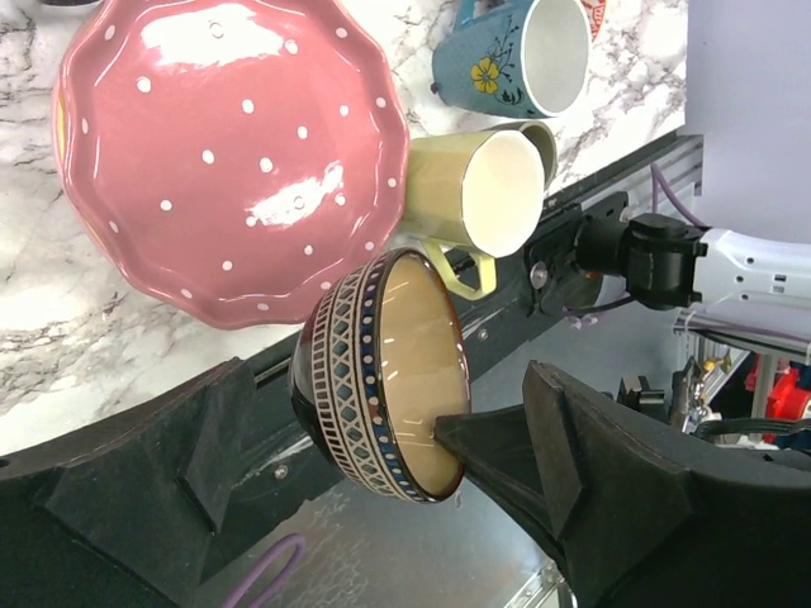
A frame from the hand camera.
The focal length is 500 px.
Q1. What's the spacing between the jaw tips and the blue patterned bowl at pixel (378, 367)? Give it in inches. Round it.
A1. 1 in

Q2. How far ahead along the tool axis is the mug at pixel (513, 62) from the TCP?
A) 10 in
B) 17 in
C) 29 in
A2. A) 10 in

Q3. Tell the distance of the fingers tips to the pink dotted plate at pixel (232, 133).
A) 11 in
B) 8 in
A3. B) 8 in

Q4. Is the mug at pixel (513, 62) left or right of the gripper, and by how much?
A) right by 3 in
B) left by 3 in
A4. A) right by 3 in

